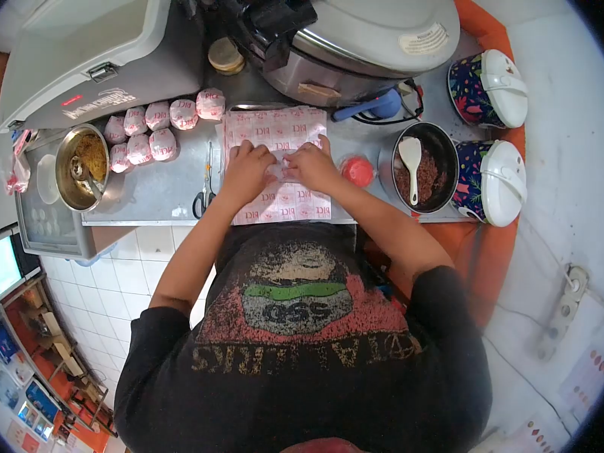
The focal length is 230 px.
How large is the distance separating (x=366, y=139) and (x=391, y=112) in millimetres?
120

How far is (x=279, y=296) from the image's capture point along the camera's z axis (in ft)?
0.887

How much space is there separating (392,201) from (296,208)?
0.286 meters

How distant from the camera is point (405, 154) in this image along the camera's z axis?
600 mm

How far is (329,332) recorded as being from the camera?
21.9 centimetres

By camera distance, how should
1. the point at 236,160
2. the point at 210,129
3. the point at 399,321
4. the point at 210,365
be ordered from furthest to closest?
the point at 210,129 > the point at 236,160 > the point at 399,321 > the point at 210,365

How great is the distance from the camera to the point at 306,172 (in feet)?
1.457

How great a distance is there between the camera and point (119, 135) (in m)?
0.444

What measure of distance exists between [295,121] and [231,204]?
0.936 ft

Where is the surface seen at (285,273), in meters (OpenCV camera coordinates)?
(-0.021, 0.062, 0.304)

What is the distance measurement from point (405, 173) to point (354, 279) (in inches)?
17.64

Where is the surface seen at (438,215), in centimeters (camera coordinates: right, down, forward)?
(46.0, -3.3, 68.8)

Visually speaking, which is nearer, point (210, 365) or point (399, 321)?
point (210, 365)

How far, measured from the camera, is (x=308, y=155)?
17.56 inches

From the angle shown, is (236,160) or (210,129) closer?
(236,160)

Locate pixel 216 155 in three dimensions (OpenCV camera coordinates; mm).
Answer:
(-220, -184, 556)

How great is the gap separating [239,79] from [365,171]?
1.341 feet

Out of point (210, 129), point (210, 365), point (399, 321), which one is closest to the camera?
point (210, 365)

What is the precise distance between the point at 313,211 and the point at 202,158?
1.054 ft

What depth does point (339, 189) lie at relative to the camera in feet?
1.413

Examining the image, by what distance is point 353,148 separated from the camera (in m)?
0.606

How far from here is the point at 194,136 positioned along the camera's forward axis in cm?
53.1
